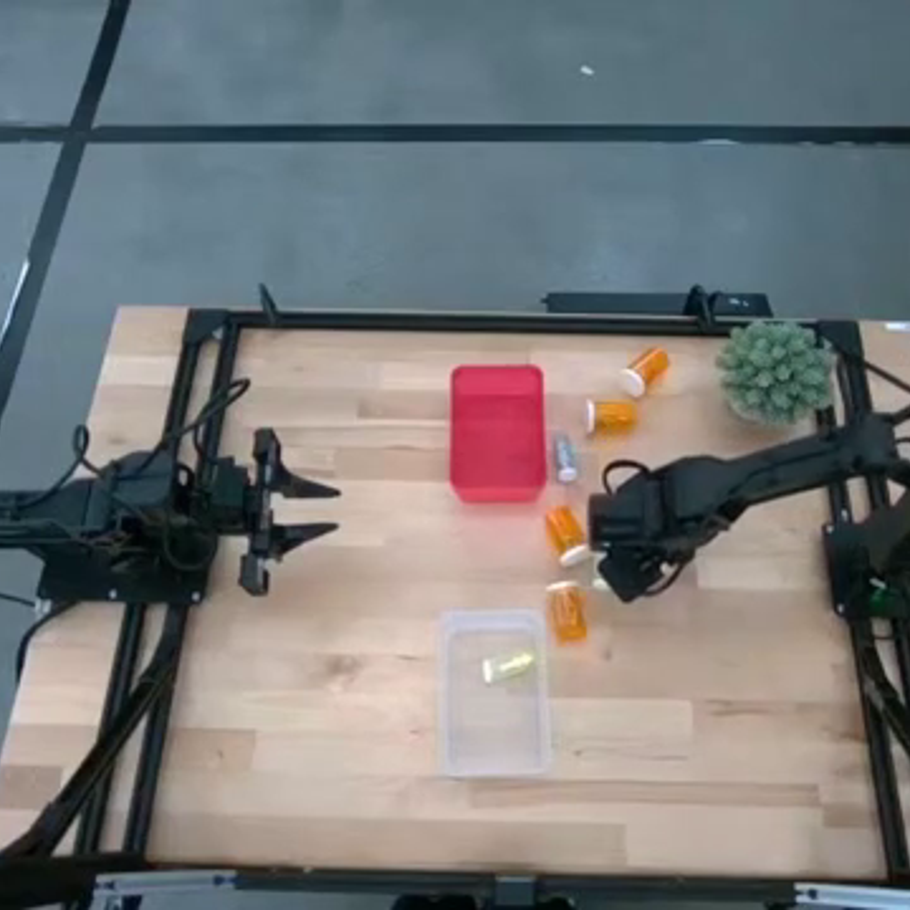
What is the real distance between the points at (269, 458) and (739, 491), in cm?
51.4
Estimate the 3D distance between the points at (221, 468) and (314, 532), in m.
0.123
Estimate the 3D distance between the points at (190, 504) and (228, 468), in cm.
7.7
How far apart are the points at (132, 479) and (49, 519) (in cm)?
14.6
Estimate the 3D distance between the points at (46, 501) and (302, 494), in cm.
27.1
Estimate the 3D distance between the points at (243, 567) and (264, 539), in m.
0.038
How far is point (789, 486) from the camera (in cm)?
75.4
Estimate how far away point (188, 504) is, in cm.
86.7
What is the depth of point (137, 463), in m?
0.805
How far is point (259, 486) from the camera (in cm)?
88.9
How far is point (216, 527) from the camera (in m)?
0.872
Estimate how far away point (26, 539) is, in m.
0.919
